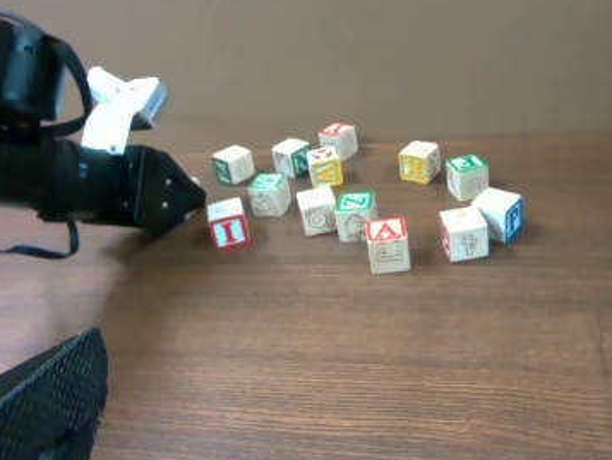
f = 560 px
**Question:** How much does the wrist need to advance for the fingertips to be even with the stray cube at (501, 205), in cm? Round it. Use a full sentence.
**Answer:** Along where the gripper points, the separation between its tips and the stray cube at (501, 205) is 31 cm.

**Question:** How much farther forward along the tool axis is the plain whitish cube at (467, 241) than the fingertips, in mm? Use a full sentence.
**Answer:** Along the tool axis, the plain whitish cube at (467, 241) sits beyond the tool tip by 282 mm.

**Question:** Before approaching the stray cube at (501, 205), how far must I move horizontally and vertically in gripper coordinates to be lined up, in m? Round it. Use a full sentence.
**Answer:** Aligning the claw with the stray cube at (501, 205) in the gripper frame takes 0.10 m to the right and 0.14 m down.

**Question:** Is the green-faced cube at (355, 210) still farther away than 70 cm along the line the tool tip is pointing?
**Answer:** No

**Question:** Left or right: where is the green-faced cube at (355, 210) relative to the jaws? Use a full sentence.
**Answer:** To center on the green-faced cube at (355, 210), the arm must translate left.

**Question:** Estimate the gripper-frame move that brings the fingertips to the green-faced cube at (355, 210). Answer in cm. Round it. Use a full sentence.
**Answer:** The TCP reaches the green-faced cube at (355, 210) after a tool-frame translation of 2 cm to the left, 16 cm down and 33 cm forward.

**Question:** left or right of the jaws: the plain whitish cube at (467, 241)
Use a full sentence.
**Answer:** To grasp the plain whitish cube at (467, 241), the jaws have to slide right.

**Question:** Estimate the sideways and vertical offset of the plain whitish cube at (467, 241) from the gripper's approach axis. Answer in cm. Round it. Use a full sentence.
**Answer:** Aligning the claw with the plain whitish cube at (467, 241) in gripper coordinates takes 7 cm to the right and 16 cm down.

